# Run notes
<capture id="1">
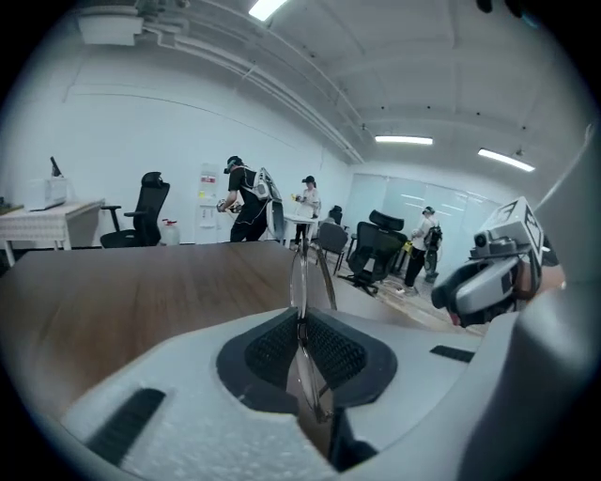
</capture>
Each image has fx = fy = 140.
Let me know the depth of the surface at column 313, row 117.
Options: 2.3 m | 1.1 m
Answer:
2.3 m
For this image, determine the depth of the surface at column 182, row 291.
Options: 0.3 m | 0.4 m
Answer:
0.3 m
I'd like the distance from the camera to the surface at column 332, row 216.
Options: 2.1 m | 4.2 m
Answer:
4.2 m
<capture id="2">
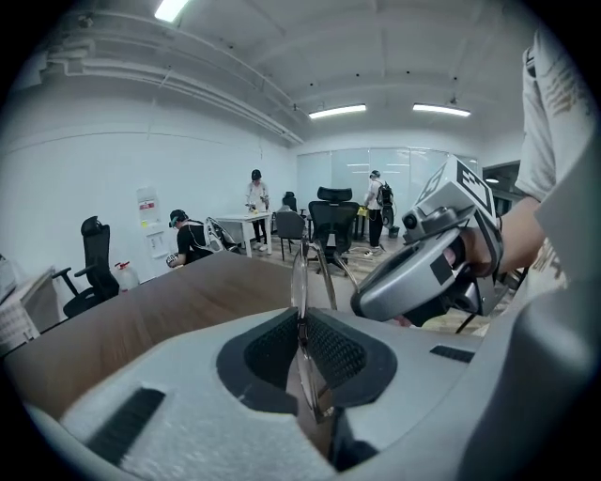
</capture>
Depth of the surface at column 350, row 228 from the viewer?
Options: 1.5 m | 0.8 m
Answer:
1.5 m
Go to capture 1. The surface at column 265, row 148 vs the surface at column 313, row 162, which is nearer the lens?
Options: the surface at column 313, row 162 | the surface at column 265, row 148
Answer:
the surface at column 265, row 148
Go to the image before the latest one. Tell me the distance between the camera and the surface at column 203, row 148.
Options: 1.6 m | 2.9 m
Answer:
1.6 m
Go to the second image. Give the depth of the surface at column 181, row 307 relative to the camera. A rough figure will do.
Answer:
0.3 m.
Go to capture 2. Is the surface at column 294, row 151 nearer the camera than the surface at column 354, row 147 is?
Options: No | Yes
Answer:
No
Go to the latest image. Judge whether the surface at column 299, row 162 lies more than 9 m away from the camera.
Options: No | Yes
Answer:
No
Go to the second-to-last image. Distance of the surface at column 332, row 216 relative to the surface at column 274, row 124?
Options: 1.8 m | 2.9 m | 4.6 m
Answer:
2.9 m
